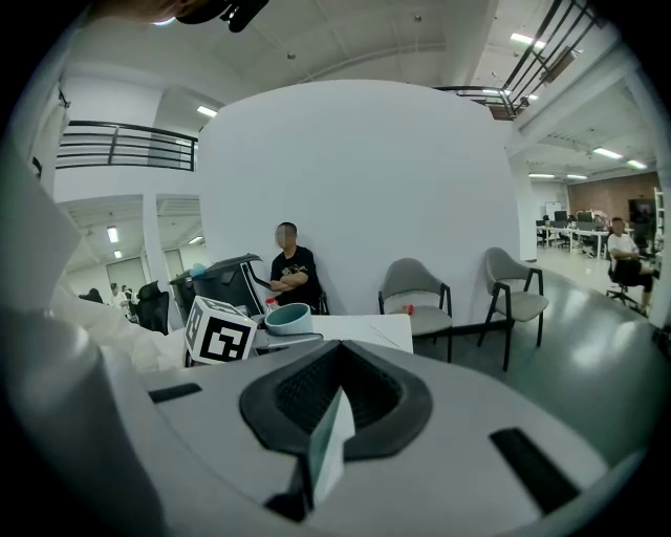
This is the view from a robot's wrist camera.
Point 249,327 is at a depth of 17.2 cm.
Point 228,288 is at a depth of 111.5 cm.
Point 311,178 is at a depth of 133.9 cm.
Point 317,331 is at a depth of 55.0 cm.
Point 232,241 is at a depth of 182.6 cm.
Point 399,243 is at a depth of 123.4 cm.
